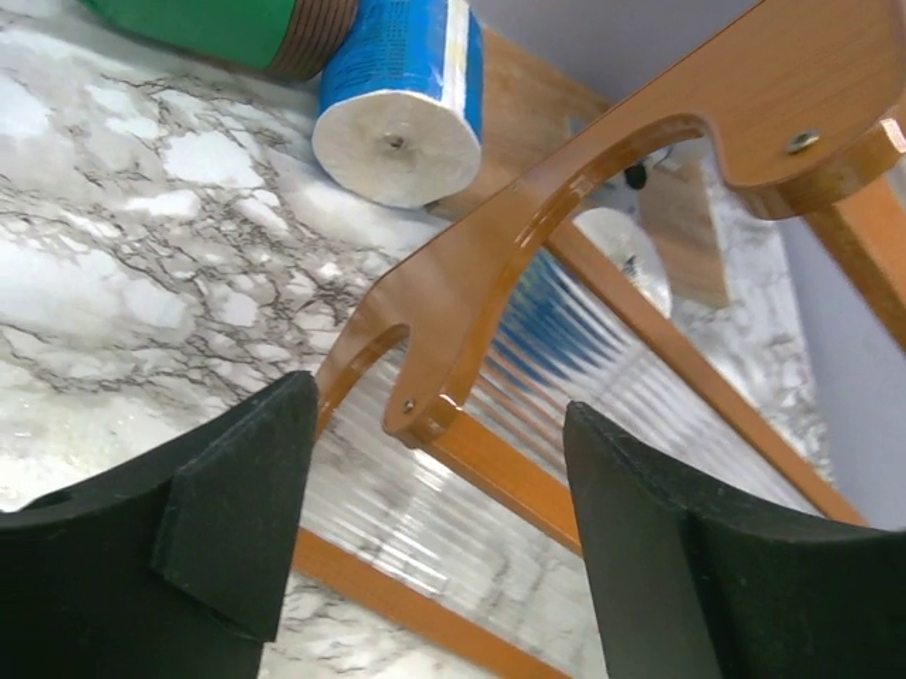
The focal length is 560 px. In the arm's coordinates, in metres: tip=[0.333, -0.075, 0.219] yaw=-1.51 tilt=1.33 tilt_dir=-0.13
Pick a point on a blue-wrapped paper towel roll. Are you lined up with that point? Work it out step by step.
Blue-wrapped paper towel roll: at (398, 128)
Going straight down, the gripper lands at: (226, 495)
Gap right in the image: about 0.046 m
Gap up in the image: about 0.213 m
Image right, in the arm's axes = (cos(yaw), sin(yaw)) = (cos(-1.51), sin(-1.51)) = (0.061, -0.998)
Image up, in the arm's axes = (-sin(yaw), cos(yaw)) = (0.998, 0.061)
Move = gap right * image right + gap up * image up = 0.046 * (0.061, -0.998) + 0.213 * (0.998, 0.061) = (0.215, -0.033) m
Goal = tip + move = (0.333, -0.075) + (0.215, -0.033) = (0.548, -0.108) m
Length of the move = sqrt(0.215^2 + (-0.033)^2) = 0.218 m
Lined up (within 0.02 m)? 0.218 >= 0.02, so no
